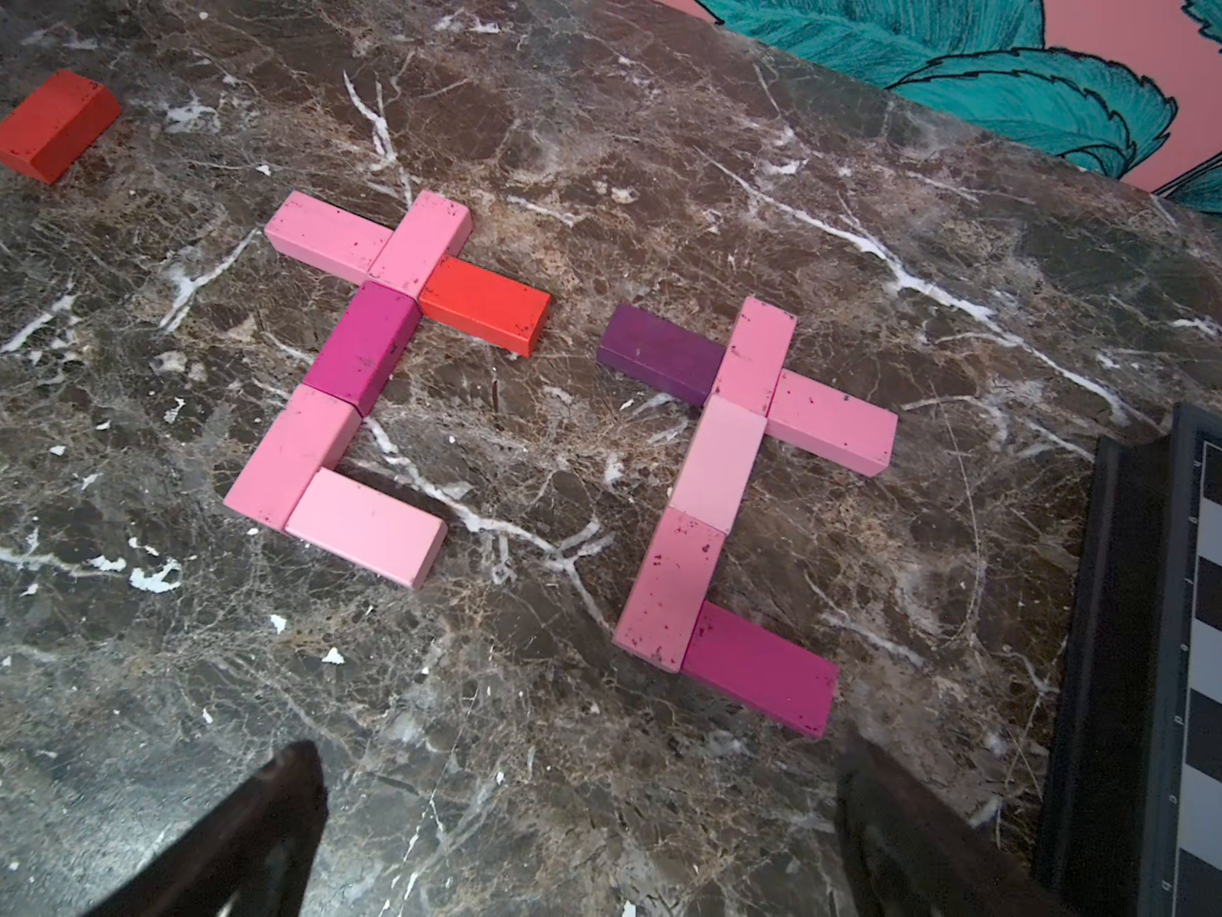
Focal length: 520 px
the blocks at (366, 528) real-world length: 6.3 cm
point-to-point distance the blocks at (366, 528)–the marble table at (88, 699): 12.3 cm
